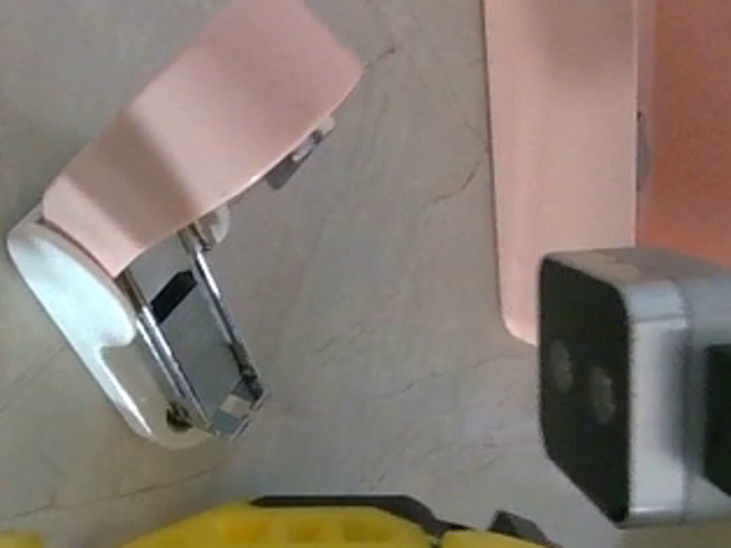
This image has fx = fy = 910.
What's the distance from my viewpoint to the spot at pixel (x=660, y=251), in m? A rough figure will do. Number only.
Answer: 0.18
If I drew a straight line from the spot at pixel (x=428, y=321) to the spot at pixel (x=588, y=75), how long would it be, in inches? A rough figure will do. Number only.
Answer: 3
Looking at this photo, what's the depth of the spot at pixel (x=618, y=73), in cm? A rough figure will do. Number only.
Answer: 23
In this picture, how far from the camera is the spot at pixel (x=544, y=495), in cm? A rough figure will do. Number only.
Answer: 35
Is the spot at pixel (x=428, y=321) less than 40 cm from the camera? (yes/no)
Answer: yes
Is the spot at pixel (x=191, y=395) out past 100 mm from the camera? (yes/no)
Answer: yes
